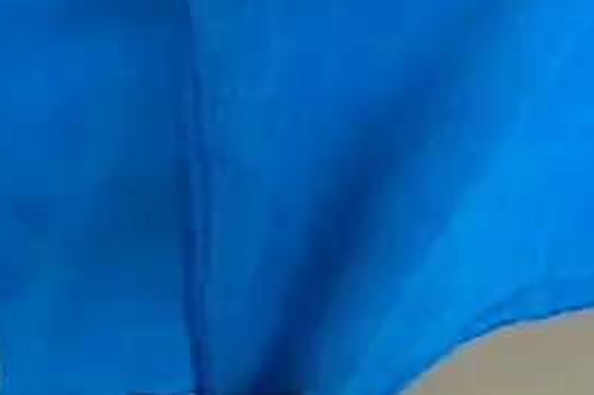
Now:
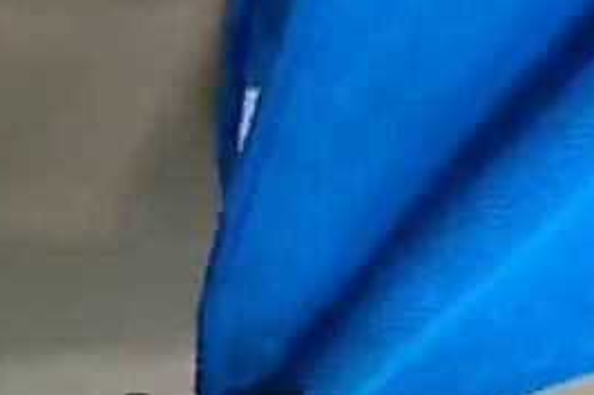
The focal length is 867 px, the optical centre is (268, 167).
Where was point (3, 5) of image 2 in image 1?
out of view
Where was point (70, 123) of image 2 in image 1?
out of view
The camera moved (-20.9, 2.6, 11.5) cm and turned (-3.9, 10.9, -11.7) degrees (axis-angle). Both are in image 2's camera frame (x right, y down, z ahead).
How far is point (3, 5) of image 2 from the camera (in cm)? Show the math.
Match in image 1: out of view, so can't triangulate
Estimated depth ≈ 18.0 cm
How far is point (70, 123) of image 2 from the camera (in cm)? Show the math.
Match in image 1: out of view, so can't triangulate
Estimated depth ≈ 19.6 cm
